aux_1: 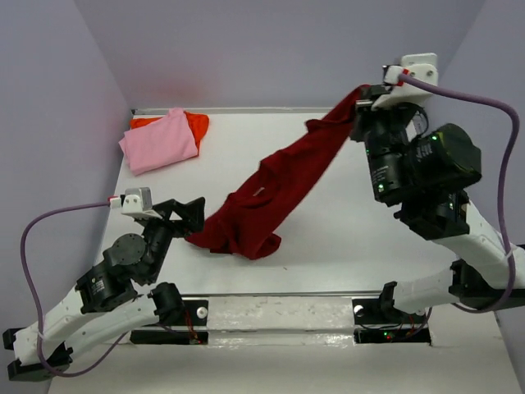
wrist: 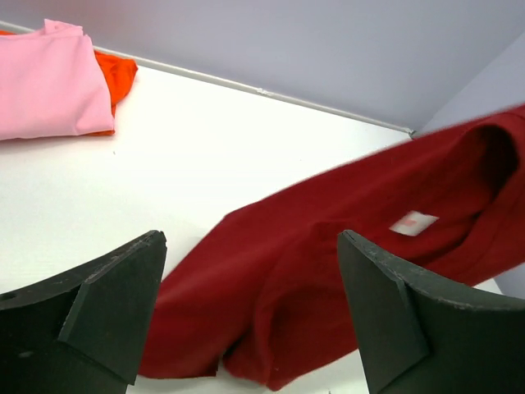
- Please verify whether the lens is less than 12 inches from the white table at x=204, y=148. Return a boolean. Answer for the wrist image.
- false
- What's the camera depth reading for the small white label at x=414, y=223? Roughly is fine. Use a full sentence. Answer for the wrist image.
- Measured from the camera, the small white label at x=414, y=223 is 10 inches away.
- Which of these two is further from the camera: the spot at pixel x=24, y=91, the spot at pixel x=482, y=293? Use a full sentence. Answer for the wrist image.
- Looking at the spot at pixel x=24, y=91 and the spot at pixel x=482, y=293, the one further back is the spot at pixel x=24, y=91.
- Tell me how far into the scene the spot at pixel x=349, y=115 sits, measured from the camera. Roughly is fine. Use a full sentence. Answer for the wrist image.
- The estimated depth of the spot at pixel x=349, y=115 from the camera is 36 inches.
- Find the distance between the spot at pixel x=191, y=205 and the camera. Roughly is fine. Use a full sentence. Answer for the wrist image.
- The spot at pixel x=191, y=205 sits 20 inches from the camera.
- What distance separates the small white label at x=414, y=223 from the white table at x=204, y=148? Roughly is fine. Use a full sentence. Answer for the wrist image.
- Measured in 3D, the distance from the small white label at x=414, y=223 to the white table at x=204, y=148 is 16 inches.
